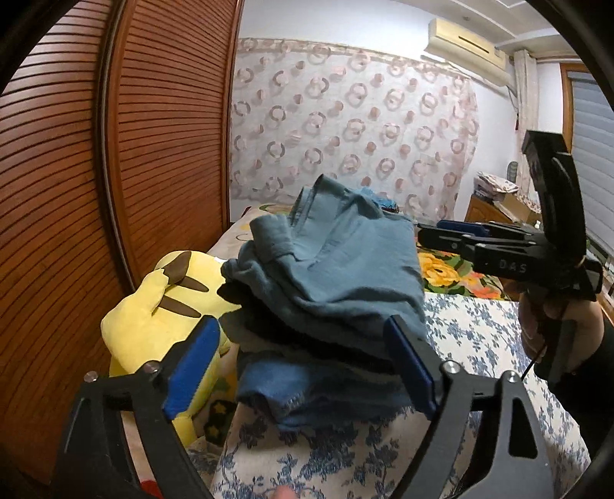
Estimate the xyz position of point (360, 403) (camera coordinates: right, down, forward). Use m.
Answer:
(0.044, 0.108, 0.148)

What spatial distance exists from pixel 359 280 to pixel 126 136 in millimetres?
586

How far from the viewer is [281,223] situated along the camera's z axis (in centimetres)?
14.0

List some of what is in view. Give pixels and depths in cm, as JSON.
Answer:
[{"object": "yellow plush toy", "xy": [154, 319], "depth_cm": 33.8}, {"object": "teal pants", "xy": [345, 268], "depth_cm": 16.2}, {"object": "blue-and-white floral sheet", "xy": [480, 337], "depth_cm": 27.8}]

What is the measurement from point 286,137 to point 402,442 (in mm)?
1954

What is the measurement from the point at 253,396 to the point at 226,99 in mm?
1081

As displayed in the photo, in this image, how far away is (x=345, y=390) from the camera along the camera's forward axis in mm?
143

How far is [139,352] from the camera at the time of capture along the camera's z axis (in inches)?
10.57

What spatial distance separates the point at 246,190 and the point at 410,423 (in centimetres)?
205.7

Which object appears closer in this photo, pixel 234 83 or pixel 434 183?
pixel 234 83

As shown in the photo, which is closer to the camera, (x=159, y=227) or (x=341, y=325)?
(x=341, y=325)

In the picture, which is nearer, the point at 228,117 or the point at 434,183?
the point at 228,117

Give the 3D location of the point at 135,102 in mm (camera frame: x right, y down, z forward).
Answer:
(-396, -372, 371)

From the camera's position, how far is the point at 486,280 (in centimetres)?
90.7

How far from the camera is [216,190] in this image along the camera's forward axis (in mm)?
972

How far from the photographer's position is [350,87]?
1471 mm

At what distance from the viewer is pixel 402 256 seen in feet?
0.591

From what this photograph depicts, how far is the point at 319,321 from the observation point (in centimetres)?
13.1
